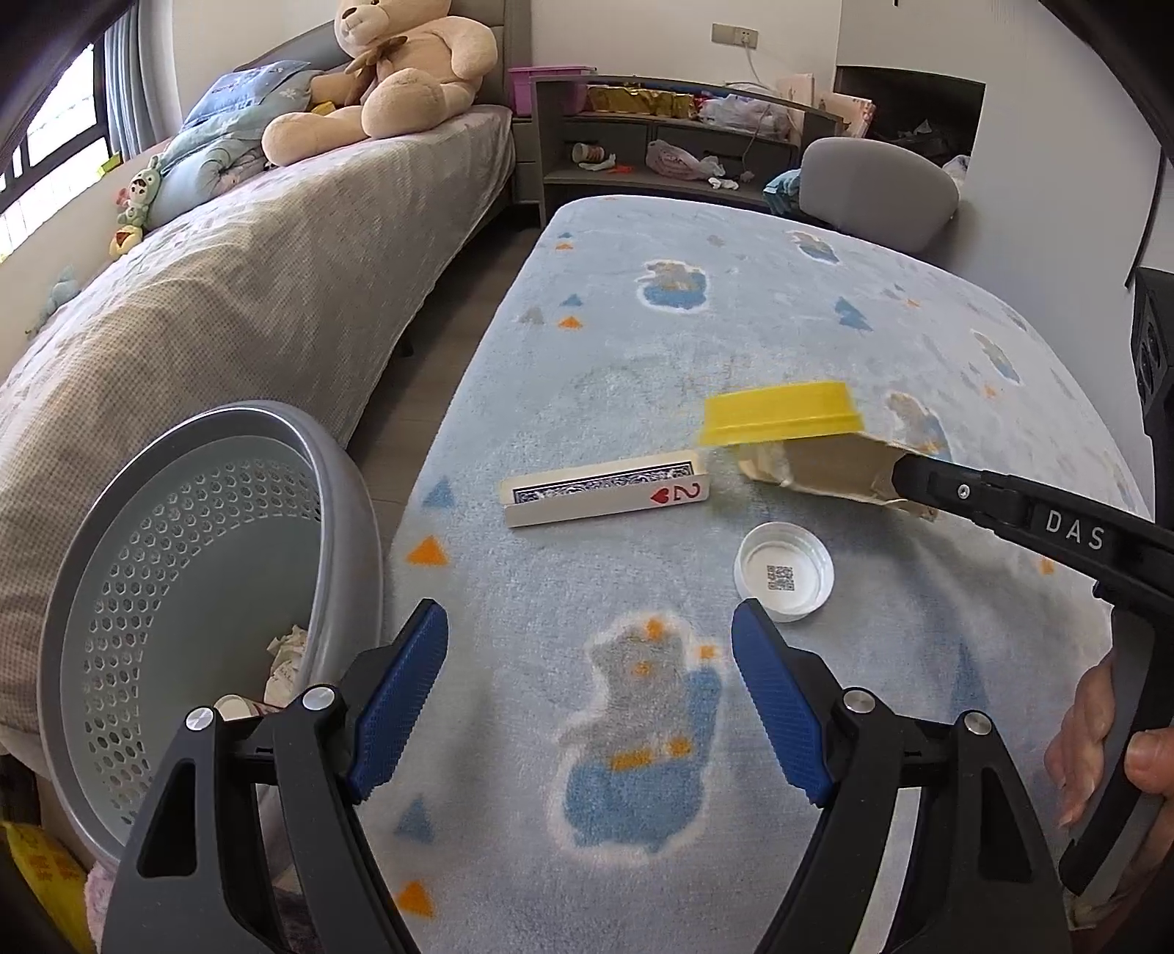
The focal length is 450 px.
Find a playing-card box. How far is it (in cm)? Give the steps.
Position in the image: (604, 495)
Opposite edges: (501, 505), (707, 473)
Size in the image = √((707 − 501)² + (505 − 473)²) = 208 px
Real size ≈ 8.4 cm
Depth = focal length × real size ÷ size in the image = 450 × 8.4 ÷ 208 = 18.2 cm
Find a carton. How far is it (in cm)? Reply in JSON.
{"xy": [821, 466], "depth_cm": 15.9}
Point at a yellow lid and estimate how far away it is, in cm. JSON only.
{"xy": [781, 410], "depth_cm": 15.0}
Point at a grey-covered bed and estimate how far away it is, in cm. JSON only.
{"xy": [257, 293], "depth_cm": 42.6}
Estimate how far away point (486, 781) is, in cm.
12.4
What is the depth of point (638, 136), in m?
1.082
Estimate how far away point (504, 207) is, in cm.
127.5
